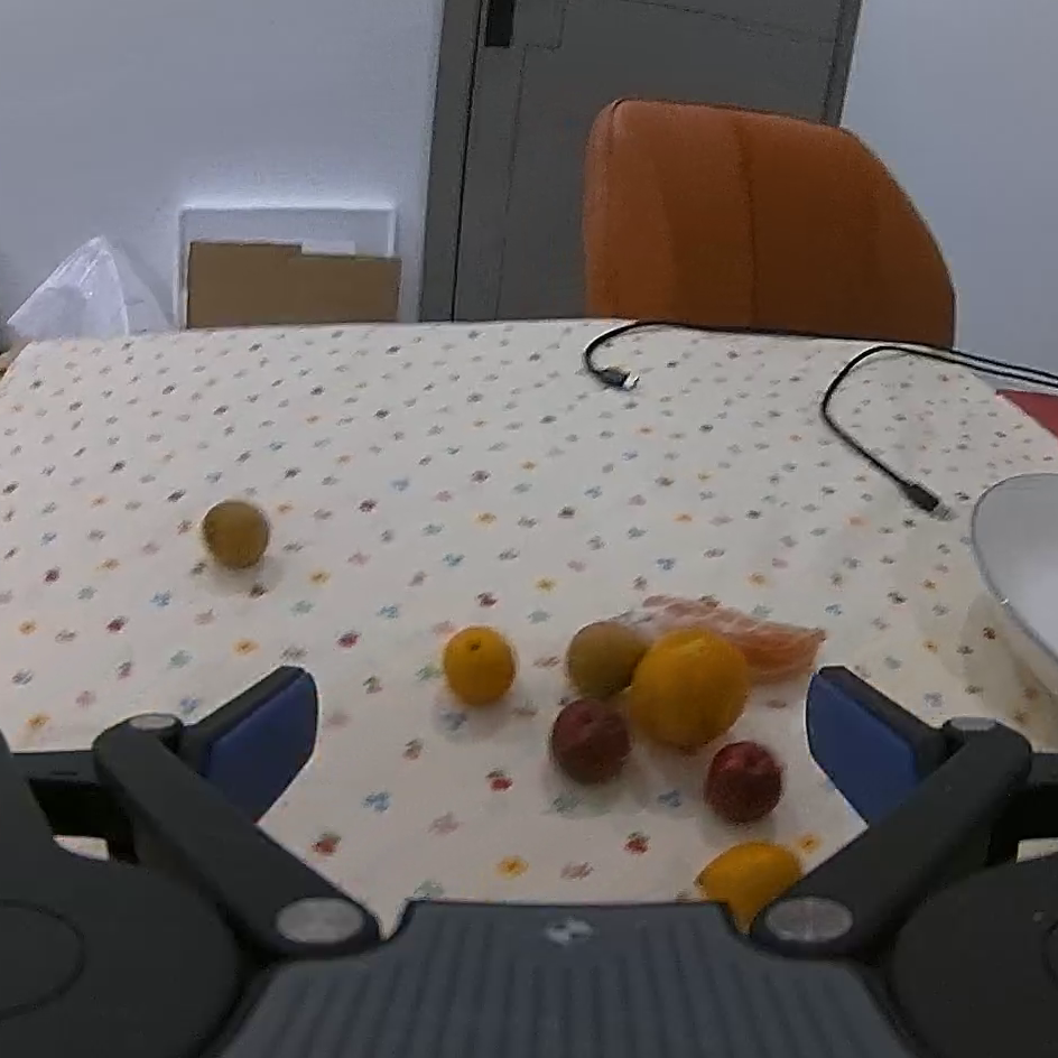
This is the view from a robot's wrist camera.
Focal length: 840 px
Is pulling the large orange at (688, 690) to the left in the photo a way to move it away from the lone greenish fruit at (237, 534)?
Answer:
no
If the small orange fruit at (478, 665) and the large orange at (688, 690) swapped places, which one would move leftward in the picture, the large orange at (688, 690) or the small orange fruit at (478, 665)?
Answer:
the large orange
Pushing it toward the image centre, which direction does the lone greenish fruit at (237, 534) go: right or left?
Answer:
right
